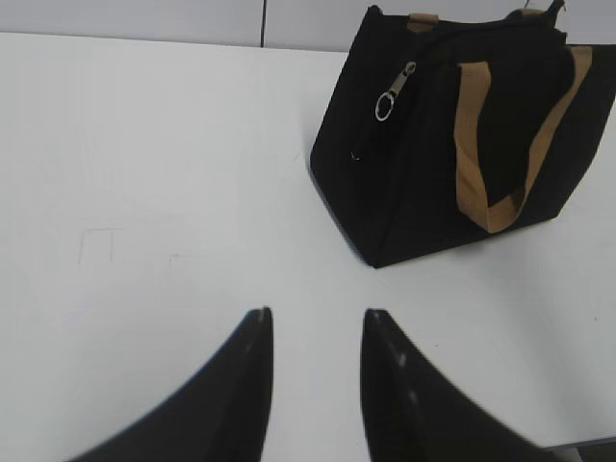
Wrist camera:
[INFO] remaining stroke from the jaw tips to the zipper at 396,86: 25.1 cm
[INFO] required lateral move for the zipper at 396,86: right
